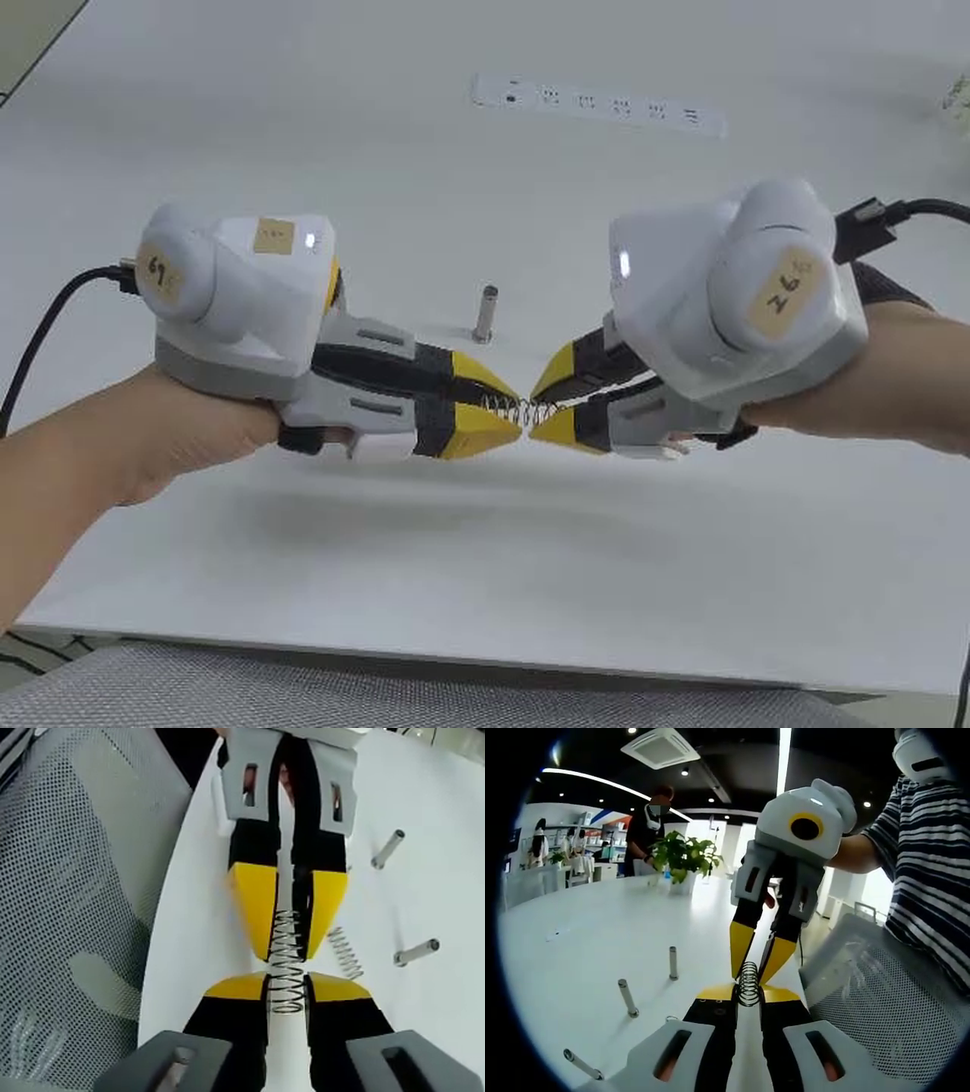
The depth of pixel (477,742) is one hundred eighty-three centimetres.
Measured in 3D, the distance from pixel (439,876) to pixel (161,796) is thirty-seven centimetres.
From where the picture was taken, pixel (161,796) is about twenty-seven centimetres away.
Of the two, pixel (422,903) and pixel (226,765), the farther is pixel (422,903).
